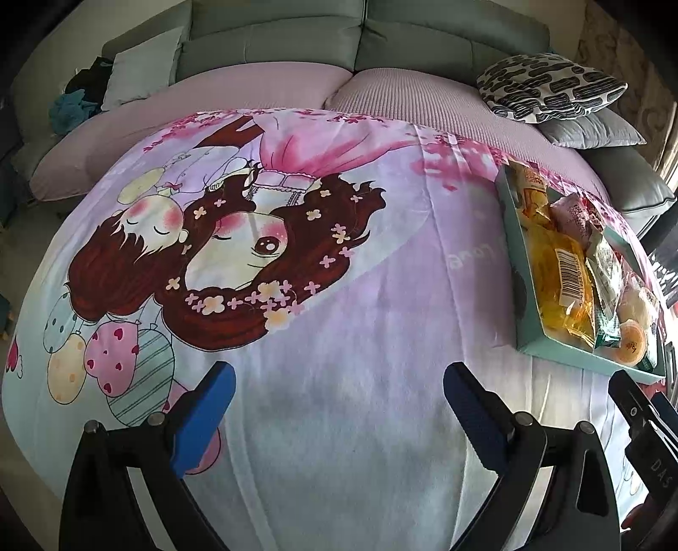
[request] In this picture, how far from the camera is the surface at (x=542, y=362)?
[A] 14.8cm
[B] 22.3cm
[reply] [A] 14.8cm
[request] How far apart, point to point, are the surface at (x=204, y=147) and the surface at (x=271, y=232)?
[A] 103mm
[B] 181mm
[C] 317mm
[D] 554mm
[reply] [B] 181mm
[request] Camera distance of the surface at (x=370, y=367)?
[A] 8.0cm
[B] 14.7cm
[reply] [B] 14.7cm
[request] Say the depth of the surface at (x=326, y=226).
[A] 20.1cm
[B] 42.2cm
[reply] [A] 20.1cm
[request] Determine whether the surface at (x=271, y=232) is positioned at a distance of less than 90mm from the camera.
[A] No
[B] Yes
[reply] [A] No
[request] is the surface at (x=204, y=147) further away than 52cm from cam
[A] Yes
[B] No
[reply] [B] No
